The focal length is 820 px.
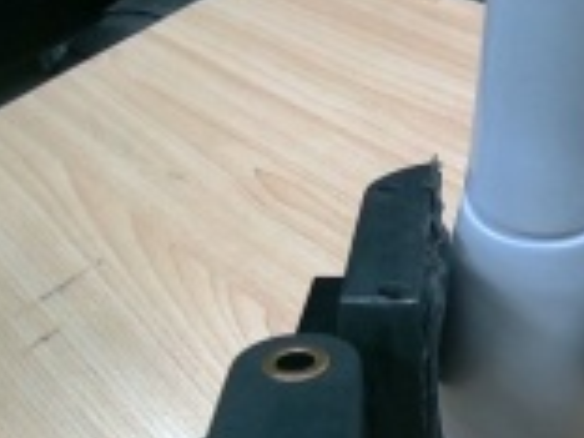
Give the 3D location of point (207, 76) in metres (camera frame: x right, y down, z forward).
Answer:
(-0.044, -0.079, 0.466)

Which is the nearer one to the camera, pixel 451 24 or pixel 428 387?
pixel 428 387

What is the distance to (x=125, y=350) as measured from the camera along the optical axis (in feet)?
1.107

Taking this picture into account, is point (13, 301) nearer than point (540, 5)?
No

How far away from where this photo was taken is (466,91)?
1.351ft

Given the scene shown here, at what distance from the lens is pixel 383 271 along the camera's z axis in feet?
0.263

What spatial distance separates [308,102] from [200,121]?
5.6cm

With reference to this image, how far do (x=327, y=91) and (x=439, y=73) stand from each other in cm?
6.1

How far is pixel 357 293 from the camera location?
0.077 m

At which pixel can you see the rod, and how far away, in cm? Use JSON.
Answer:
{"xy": [559, 16], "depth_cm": 7.5}

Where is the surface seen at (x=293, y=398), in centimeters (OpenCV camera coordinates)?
(0.1, 1.4, 6.8)

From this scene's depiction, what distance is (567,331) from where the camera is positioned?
8.5 centimetres

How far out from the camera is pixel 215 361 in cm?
32.3

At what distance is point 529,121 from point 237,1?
0.463 meters

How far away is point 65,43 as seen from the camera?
1519 millimetres

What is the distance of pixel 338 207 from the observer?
1.213 ft

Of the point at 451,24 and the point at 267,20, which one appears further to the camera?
the point at 267,20
